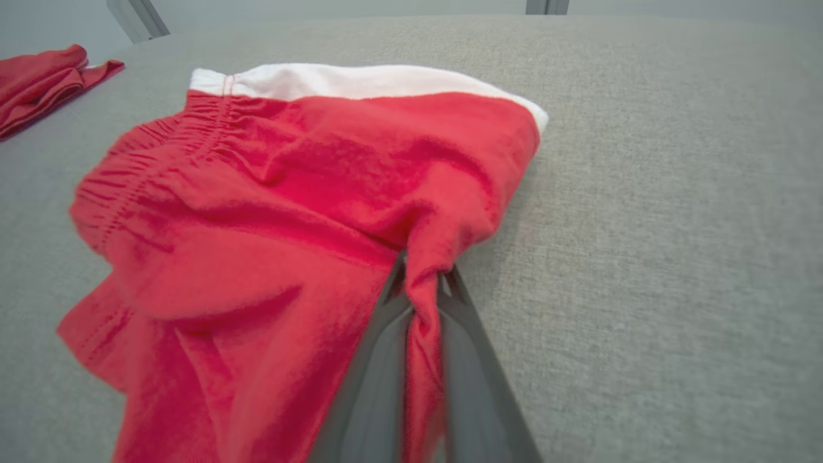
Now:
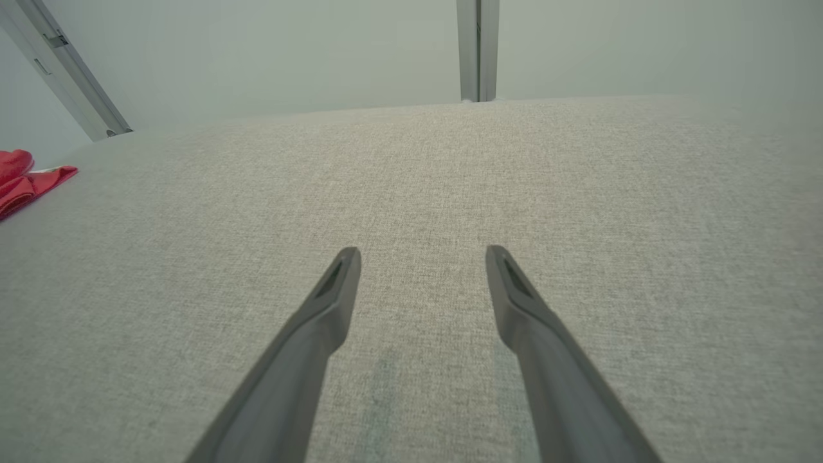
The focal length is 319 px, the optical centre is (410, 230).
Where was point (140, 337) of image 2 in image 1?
hidden
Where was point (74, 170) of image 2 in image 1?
[121, 65]
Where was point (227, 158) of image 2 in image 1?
[274, 56]
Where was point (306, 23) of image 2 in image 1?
out of view
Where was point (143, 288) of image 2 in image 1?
hidden
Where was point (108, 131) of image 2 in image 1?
[149, 35]
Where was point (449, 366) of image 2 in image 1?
[514, 278]
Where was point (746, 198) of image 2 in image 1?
out of view
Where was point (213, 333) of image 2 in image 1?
hidden
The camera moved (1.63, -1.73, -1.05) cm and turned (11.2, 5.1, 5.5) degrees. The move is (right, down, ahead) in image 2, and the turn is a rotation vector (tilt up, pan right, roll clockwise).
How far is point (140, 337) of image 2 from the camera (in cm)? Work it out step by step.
Same point in image 1: hidden, so can't triangulate
Estimated depth ≈ 16.4 cm
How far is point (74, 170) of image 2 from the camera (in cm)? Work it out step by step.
Same point in image 1: (121, 65)
Lens distortion: too large to triangulate
Estimated depth ≈ 35.5 cm
